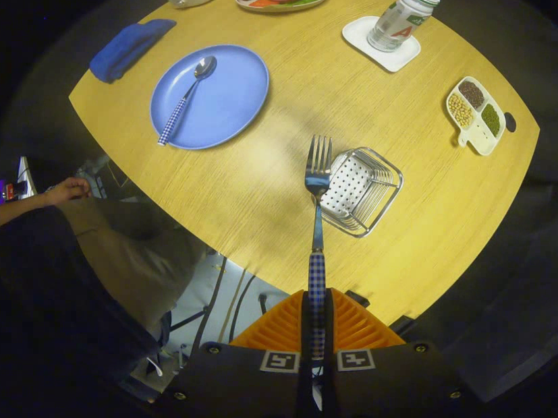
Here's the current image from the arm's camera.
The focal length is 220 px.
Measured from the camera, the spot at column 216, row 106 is 312 mm away.
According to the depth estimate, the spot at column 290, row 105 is 310 mm from the camera.
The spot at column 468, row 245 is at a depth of 338 mm.
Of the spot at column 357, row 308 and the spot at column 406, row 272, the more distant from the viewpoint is the spot at column 406, row 272.
